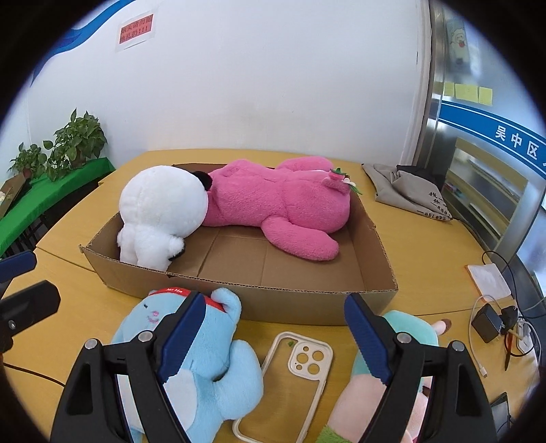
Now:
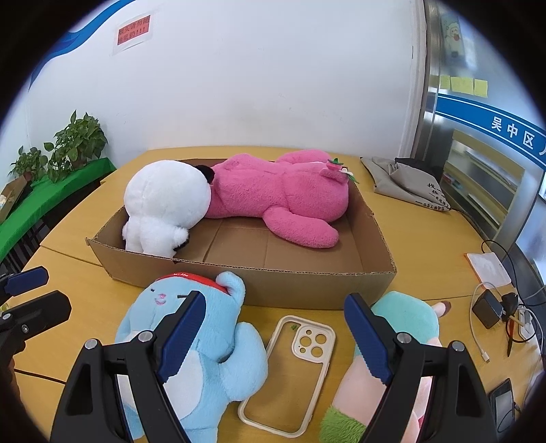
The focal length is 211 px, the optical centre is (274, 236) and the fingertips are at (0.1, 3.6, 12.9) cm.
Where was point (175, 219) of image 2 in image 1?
[170, 228]
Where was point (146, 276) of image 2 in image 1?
[141, 287]
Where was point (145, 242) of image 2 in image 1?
[139, 251]
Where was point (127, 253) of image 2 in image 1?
[121, 264]
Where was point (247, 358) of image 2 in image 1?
[243, 377]
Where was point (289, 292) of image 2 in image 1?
[287, 309]
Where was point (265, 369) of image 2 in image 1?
[260, 386]
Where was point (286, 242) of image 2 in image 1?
[285, 254]
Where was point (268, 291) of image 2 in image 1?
[264, 307]
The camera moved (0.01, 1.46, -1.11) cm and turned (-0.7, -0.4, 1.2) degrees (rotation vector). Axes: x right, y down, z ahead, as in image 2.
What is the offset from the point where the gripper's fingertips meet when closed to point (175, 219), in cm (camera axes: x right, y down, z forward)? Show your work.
Same point in image 1: (170, 228)
Lens distortion: small
Corrected for the turn = (170, 228) rotated by (0.7, 0.4, -1.2) degrees = (172, 228)
Parallax in y = 228 − 219 = 9 px, too small to triangulate
Depth by eye ≈ 30.4 cm
Right of the camera ≈ -15.6 cm
Down from the camera ≈ -2.7 cm
Offset = (right, down, depth) − fingertips = (-15.6, -2.7, 30.4) − (0.1, 3.6, 12.9) = (-15.7, -6.3, 17.5) cm
Between the fingers? no
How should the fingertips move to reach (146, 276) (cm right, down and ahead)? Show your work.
Same point in image 1: (141, 287)
Lens distortion: too large to triangulate
Depth by eye ≈ 25.8 cm
Right of the camera ≈ -18.3 cm
Down from the camera ≈ 5.9 cm
Offset = (right, down, depth) − fingertips = (-18.3, 5.9, 25.8) − (0.1, 3.6, 12.9) = (-18.4, 2.3, 12.9) cm
Between the fingers? no
